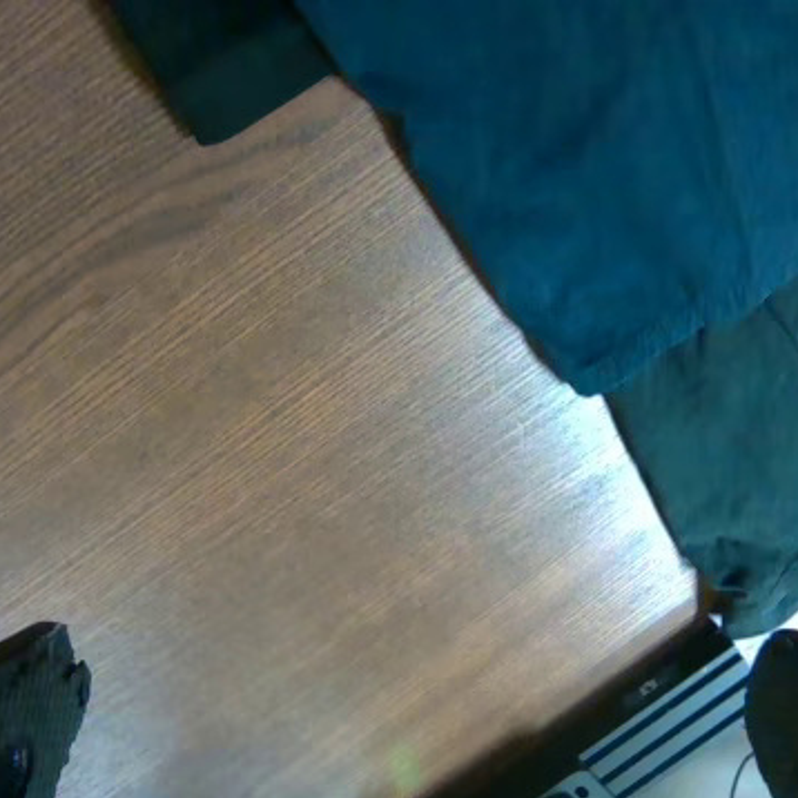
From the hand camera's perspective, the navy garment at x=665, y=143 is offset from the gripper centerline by 0.047 m up.
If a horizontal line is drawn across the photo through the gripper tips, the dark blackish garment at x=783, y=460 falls above it.
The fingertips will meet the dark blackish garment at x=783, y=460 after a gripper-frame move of 0.174 m right, 0.097 m down and 0.227 m forward.
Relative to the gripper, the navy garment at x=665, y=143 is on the right.
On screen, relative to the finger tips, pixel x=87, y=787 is lower.
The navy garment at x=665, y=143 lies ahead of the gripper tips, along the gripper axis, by 0.203 m.
